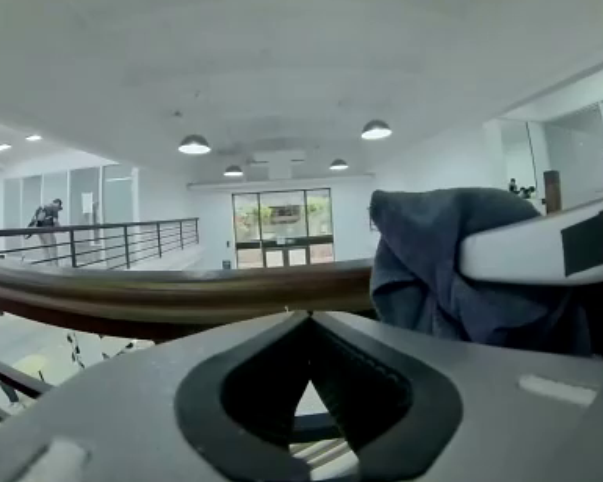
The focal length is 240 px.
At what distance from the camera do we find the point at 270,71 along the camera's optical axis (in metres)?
3.212

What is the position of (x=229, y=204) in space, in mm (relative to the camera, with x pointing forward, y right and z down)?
(7604, -2388, -1177)

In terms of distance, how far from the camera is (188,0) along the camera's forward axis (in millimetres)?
1705

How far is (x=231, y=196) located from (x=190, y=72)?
4854mm

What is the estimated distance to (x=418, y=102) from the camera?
3738 mm

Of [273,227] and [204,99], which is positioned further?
[273,227]

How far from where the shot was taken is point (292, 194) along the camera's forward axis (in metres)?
7.923

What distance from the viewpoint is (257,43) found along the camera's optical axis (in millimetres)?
2581

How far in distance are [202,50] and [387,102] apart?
12.008 feet

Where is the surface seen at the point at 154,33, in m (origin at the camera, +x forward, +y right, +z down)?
(2.035, -1.943, -2.560)

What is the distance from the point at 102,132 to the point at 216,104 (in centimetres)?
209.9

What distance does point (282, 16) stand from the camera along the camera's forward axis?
2.162 metres

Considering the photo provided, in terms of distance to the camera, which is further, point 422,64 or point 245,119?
point 245,119

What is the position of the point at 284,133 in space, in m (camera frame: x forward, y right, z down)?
(5.489, -0.441, -2.660)

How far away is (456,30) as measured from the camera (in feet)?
7.217

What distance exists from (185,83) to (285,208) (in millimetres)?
5233

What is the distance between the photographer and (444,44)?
252.3 centimetres

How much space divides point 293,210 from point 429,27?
21.050ft

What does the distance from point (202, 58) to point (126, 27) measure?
1182 mm

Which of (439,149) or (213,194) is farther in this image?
(213,194)

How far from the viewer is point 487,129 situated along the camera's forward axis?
2700 millimetres

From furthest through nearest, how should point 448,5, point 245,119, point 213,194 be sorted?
point 213,194, point 245,119, point 448,5

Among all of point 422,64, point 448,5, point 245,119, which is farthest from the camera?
point 245,119
